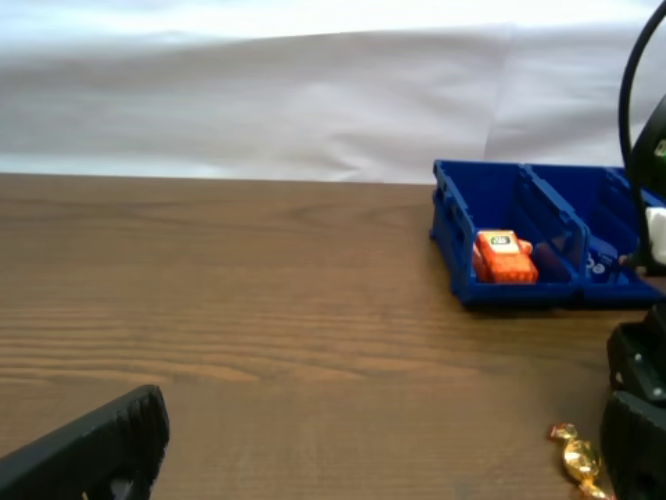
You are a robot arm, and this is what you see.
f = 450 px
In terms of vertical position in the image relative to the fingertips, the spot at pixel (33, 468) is further down.
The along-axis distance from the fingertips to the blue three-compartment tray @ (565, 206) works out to 32 cm.
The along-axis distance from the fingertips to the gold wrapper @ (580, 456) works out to 12 cm.
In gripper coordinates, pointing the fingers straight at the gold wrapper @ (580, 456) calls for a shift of 12 cm to the right and 16 cm down.
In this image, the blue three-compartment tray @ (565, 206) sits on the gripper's right.
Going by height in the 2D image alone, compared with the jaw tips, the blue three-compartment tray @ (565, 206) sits higher.
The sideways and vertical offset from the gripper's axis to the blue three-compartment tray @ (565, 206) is 15 cm to the right and 7 cm down.
